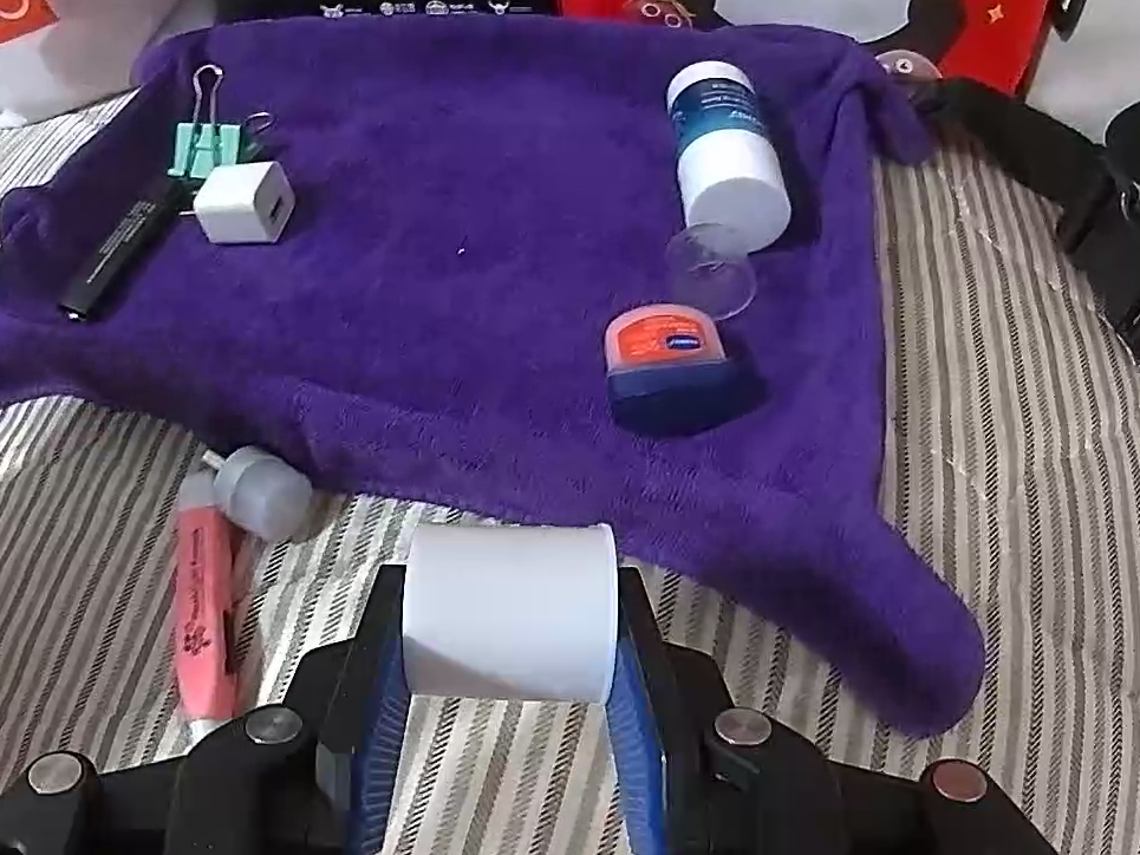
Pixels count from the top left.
the white cylinder at (503, 611) real width: 31 millimeters
deeper of the white cylinder at (503, 611) and the pink highlighter: the pink highlighter
